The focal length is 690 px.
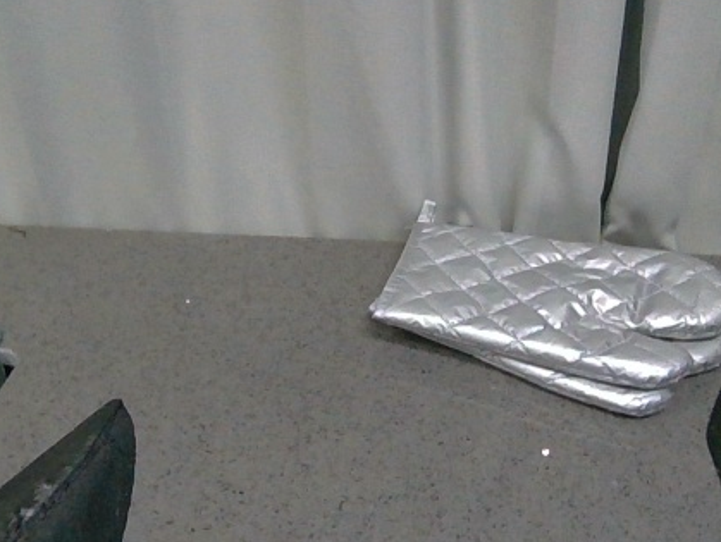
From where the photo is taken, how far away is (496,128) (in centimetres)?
60.2

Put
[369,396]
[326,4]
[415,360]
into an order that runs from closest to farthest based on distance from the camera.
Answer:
[369,396], [415,360], [326,4]

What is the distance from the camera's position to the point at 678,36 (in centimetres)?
54.2

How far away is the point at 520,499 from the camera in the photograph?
40.9 centimetres

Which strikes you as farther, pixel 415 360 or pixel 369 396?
pixel 415 360

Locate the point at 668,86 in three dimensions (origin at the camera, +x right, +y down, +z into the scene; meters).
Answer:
(0.250, -0.149, 0.563)

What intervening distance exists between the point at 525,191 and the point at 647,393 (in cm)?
22.7

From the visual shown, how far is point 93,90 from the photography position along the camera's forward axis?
593mm

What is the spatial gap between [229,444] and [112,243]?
0.284 m

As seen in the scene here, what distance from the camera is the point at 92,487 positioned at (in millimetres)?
82

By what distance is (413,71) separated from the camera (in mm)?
576

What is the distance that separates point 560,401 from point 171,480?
268 millimetres

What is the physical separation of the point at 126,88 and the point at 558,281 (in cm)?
39.6

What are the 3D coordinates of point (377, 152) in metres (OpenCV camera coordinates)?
(0.015, -0.105, 0.615)

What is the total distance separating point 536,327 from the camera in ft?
1.625

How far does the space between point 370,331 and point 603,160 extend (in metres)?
0.255

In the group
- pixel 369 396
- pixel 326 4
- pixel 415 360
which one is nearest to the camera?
pixel 369 396

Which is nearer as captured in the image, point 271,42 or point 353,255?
point 271,42

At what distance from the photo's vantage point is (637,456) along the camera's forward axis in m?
0.443

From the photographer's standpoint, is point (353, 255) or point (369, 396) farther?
point (353, 255)

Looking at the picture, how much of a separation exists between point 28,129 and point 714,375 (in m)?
0.611

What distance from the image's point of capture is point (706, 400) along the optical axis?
0.494m

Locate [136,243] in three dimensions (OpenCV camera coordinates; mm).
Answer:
(-209, -25, 639)
